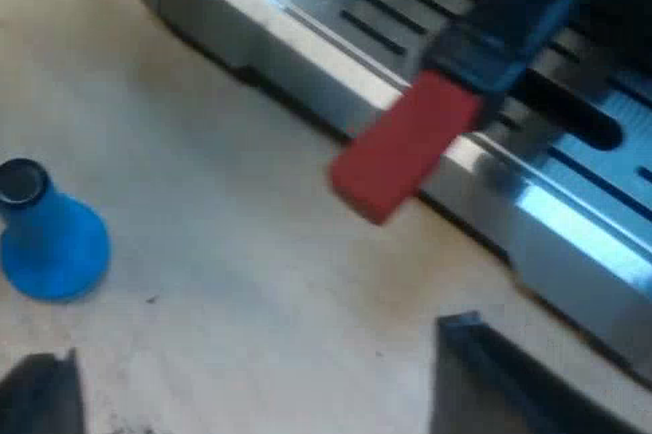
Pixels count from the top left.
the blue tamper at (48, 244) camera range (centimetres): 35.0
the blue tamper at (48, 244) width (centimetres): 4.6
